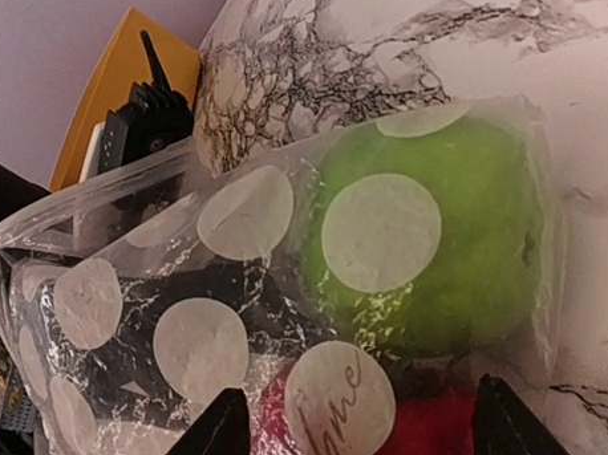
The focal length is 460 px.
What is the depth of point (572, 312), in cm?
13.4
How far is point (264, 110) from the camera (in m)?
0.358
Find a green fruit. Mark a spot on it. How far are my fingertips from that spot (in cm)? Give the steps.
Where the fingertips would meet: at (356, 409), depth ≈ 9.4 cm
Green fruit: at (470, 295), depth ≈ 10.3 cm
Forward = object depth − fingertip depth = 10.3 − 9.4 = 0.9 cm
Right of the fingertips ≈ 2.7 cm
Down from the fingertips ≈ -2.4 cm
Distance = √(forward² + right² + down²) = √(0.9² + 2.7² + (-2.4)²) = 3.7 cm
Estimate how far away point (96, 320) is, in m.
0.123
